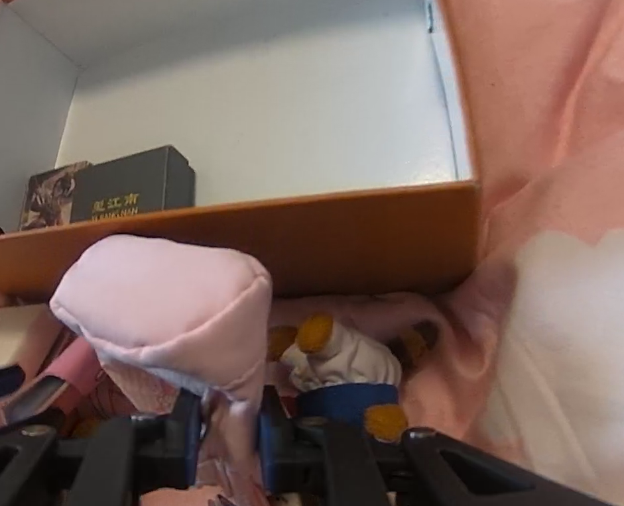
true distance point x=601, y=409 to the open orange box @ x=305, y=238:
120 mm
camera range gap the pink quilt @ x=603, y=99 over the pink pouch @ x=172, y=304:
89 mm
straight-line distance the black carton @ x=139, y=195 to the pink pouch @ x=172, y=304:
182 mm
sensor-to-black carton @ x=139, y=195 distance:
276 mm
point x=436, y=218 → the pink quilt @ x=603, y=99 length:
128 mm
point x=476, y=442 distance from lens:
180 mm
spatial distance point x=416, y=134 to point x=548, y=118:
80 mm
the open orange box @ x=305, y=238 camera distance:
180 mm
